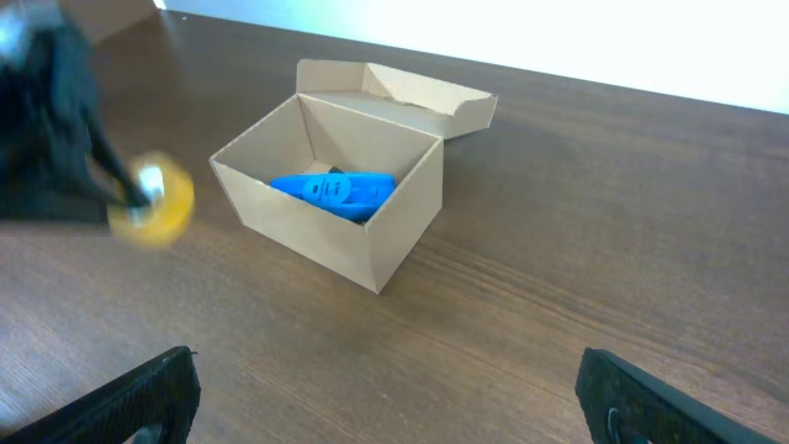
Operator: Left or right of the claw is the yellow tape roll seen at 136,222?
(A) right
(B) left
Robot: B
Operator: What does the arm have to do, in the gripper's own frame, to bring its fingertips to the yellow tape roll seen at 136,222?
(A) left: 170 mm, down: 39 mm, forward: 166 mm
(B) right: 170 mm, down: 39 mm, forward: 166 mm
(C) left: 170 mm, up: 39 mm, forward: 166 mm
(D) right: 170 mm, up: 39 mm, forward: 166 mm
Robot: A
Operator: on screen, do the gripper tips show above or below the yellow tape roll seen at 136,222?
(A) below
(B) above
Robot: A
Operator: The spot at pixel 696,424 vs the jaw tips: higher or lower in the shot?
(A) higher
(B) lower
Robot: B
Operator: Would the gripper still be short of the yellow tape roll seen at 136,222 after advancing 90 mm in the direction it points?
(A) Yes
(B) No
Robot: A
